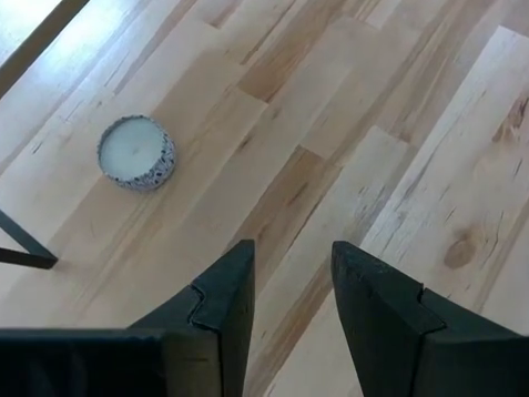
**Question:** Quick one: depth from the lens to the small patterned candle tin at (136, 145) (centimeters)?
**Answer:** 29.6 cm.

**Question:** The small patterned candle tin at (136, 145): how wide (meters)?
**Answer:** 0.065 m.

